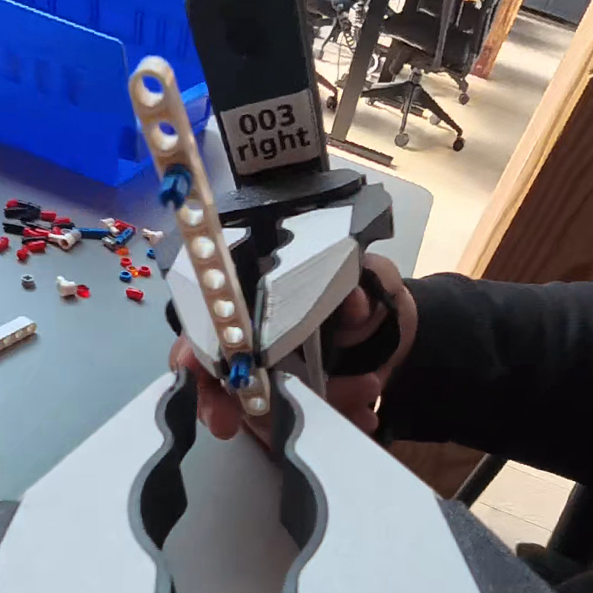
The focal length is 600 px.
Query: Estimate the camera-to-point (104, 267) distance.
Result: 39.5 centimeters
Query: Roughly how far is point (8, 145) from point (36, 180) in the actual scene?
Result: 5.8 centimeters
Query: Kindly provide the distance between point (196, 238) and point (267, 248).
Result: 12.0 centimeters
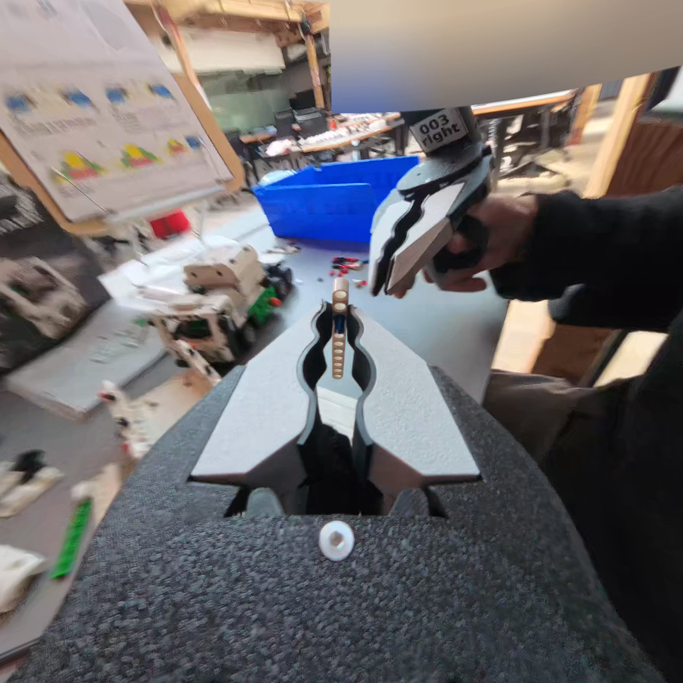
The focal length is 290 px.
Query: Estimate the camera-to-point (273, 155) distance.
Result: 292.9 centimeters
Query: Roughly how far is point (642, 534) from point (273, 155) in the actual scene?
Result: 352.3 centimeters
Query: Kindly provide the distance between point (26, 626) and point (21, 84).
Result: 66.9 centimeters
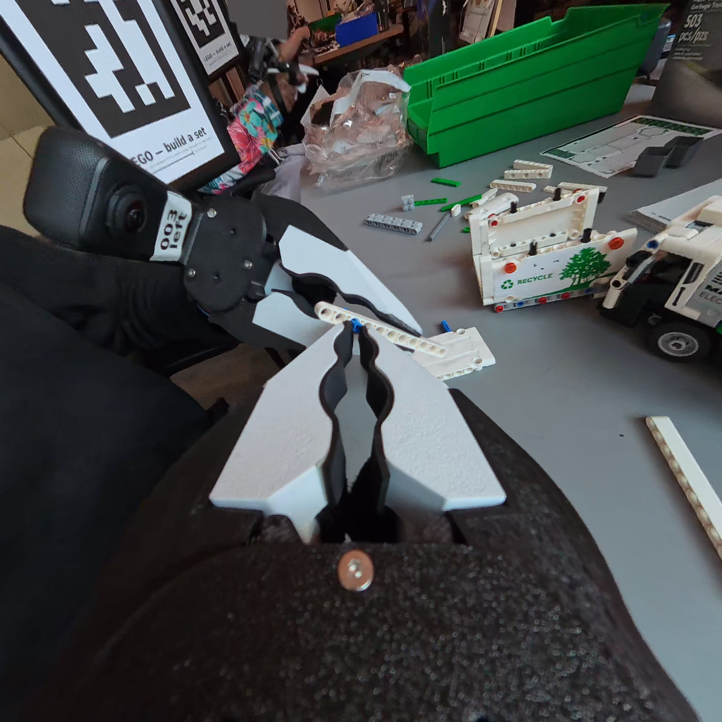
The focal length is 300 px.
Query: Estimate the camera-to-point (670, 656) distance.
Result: 12.1 centimeters
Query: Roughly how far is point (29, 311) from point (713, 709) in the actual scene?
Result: 43.5 centimeters
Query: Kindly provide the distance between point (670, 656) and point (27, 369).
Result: 35.3 centimeters
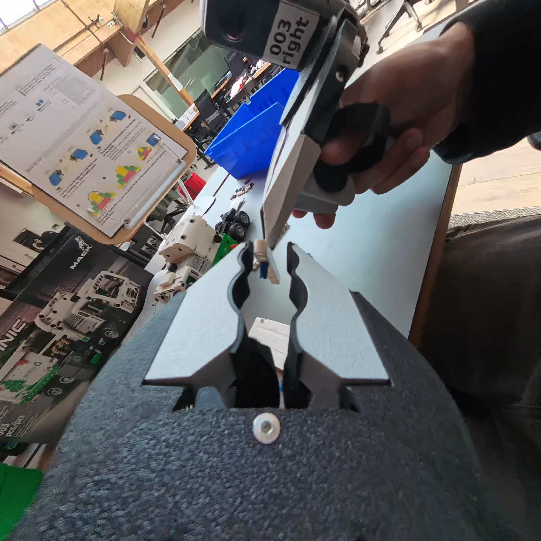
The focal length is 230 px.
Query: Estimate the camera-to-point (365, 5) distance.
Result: 314.6 centimeters
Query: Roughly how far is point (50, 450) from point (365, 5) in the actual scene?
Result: 514.9 centimeters
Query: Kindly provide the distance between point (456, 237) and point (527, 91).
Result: 20.7 centimeters
